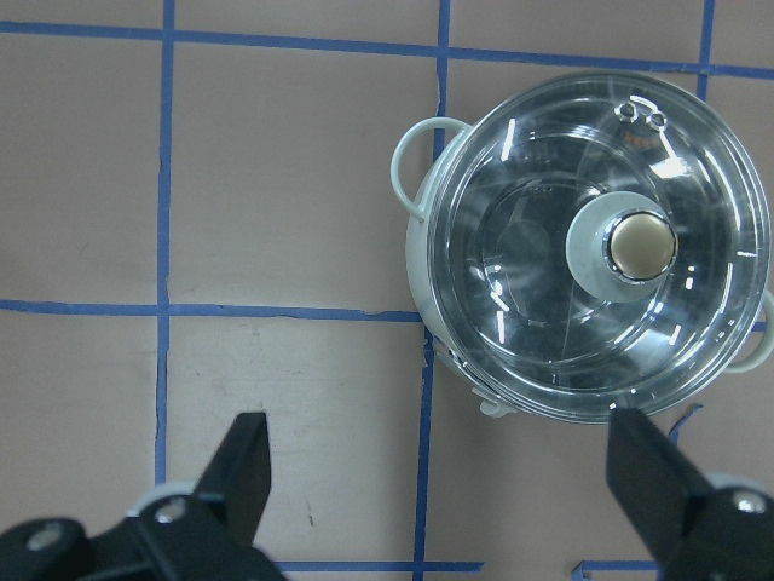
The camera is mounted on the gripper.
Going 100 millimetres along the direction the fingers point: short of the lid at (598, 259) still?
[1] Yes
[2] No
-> 1
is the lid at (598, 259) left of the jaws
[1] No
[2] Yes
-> 1
